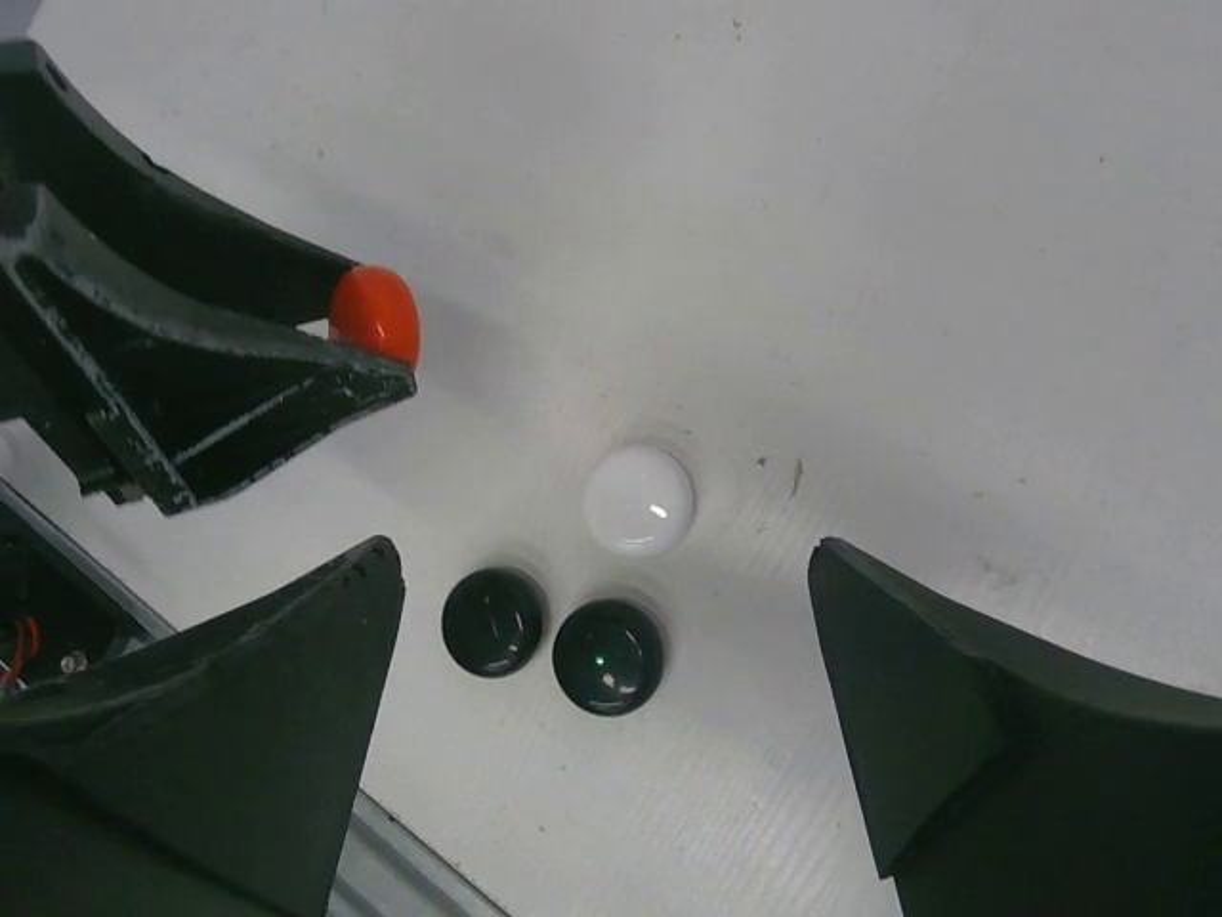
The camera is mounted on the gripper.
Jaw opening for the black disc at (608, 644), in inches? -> About 1.8in, judging by the image.
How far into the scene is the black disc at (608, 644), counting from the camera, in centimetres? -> Roughly 31.1cm from the viewpoint.
